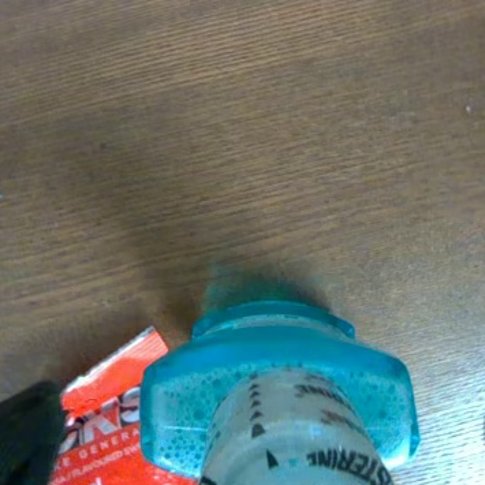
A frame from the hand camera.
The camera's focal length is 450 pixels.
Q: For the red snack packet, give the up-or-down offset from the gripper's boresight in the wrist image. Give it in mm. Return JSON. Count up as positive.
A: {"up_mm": -102}
